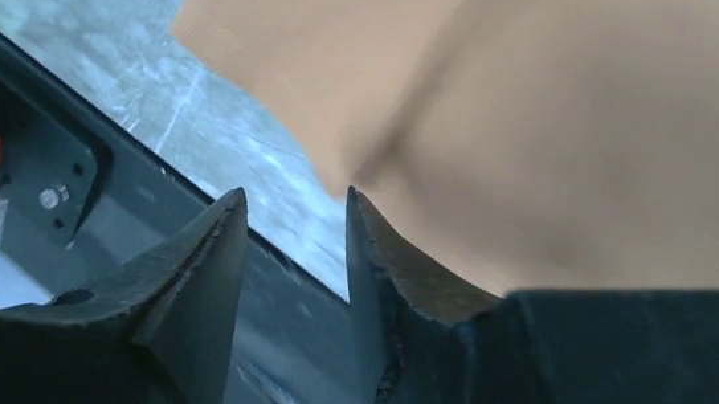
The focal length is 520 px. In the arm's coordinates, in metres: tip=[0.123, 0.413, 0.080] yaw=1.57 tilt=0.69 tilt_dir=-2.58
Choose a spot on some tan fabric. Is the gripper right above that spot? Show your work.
Tan fabric: pixel (474, 12)
Going straight down, the gripper lands at: (367, 141)
Offset right in the image: about 0.036 m
Offset up in the image: about 0.051 m
Image right, in the arm's axes = (cos(yaw), sin(yaw)) = (cos(1.57), sin(1.57)) = (0.001, 1.000)
Image up, in the arm's axes = (-sin(yaw), cos(yaw)) = (-1.000, 0.001)
Move = offset right * image right + offset up * image up = 0.036 * (0.001, 1.000) + 0.051 * (-1.000, 0.001) = (-0.051, 0.036) m
Goal = tip + move = (0.123, 0.413) + (-0.051, 0.036) = (0.072, 0.449) m
Length of the move = sqrt((-0.051)^2 + 0.036^2) = 0.062 m
Lined up (within 0.02 m)? 0.062 >= 0.02, so no
